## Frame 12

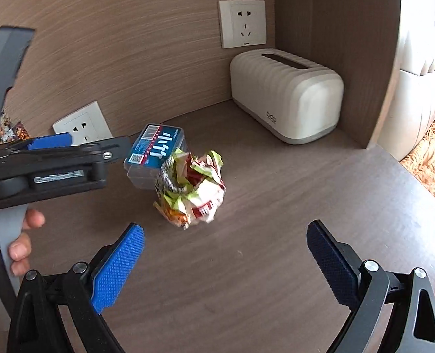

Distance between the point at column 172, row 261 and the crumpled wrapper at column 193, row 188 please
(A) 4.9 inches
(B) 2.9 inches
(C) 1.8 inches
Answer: B
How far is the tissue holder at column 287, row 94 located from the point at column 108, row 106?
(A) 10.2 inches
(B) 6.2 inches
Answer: A
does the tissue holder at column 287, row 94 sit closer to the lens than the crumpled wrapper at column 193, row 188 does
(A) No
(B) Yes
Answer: A
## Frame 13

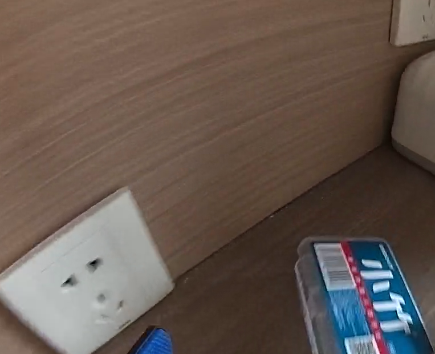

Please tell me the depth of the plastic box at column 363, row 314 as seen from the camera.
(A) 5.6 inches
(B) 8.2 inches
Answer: A
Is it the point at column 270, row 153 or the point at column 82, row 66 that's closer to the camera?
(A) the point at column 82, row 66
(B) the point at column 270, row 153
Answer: A
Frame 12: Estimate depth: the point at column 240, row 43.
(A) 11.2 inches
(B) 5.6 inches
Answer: A
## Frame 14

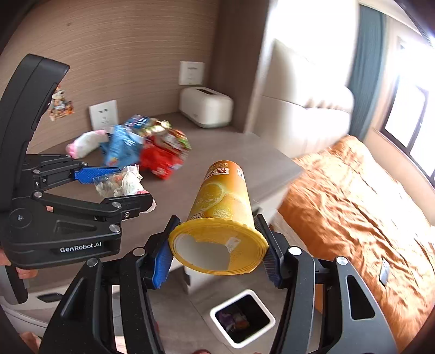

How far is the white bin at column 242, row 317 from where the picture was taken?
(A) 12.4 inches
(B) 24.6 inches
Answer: B
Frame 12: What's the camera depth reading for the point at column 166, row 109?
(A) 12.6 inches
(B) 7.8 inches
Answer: A
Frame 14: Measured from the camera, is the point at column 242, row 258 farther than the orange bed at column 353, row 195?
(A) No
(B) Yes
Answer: A
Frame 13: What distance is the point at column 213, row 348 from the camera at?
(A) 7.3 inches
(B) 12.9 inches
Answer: A
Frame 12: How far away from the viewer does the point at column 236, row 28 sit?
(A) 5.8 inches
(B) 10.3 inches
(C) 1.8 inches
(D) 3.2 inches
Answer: B
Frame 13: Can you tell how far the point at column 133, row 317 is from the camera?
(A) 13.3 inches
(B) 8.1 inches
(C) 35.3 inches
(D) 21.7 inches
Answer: B
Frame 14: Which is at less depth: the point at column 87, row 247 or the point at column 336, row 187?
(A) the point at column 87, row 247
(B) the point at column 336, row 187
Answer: A
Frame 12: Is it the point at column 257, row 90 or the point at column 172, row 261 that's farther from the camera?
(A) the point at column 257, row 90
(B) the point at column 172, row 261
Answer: A
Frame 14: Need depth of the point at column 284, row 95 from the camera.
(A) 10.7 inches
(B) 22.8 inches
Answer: B
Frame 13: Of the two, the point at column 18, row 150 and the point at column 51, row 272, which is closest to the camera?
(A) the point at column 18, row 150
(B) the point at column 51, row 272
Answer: A
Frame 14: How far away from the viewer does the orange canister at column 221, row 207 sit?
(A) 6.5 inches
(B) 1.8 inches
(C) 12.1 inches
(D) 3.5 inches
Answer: D
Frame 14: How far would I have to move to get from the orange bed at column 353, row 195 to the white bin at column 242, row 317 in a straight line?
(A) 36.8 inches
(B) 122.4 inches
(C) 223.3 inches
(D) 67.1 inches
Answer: A
